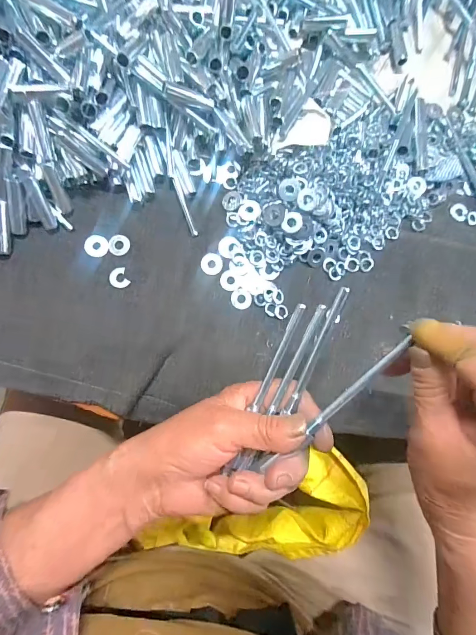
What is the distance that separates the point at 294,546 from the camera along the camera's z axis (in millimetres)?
396

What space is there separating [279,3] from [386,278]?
29.3 cm

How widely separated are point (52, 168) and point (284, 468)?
11.25 inches

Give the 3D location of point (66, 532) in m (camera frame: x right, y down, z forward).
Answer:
(-0.111, 0.139, 0.230)

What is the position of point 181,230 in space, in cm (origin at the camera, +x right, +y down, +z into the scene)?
(-5.1, -7.9, 31.7)

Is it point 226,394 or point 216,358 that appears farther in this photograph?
point 216,358

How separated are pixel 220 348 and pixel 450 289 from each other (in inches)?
9.12

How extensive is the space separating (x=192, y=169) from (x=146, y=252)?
88 mm

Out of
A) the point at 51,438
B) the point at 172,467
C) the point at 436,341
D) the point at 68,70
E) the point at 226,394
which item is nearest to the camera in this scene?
the point at 436,341

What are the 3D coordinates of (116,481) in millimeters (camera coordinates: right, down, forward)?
(-79, 106, 230)

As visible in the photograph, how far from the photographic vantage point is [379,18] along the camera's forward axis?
1.174 ft

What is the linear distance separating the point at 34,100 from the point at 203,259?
179 mm

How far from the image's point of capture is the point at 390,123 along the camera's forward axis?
1.130ft

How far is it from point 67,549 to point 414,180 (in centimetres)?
41.4

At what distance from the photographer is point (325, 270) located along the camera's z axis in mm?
326

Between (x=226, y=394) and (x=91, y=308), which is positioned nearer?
(x=226, y=394)

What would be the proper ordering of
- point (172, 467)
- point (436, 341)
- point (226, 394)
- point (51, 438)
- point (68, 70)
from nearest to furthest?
point (436, 341), point (172, 467), point (226, 394), point (68, 70), point (51, 438)

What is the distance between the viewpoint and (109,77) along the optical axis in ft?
0.978

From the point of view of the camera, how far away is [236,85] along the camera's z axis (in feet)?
0.992

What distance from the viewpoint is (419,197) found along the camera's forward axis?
344 mm

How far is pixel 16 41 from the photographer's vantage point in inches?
10.68

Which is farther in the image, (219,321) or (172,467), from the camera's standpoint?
(219,321)

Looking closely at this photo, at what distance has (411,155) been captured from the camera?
33.8 centimetres
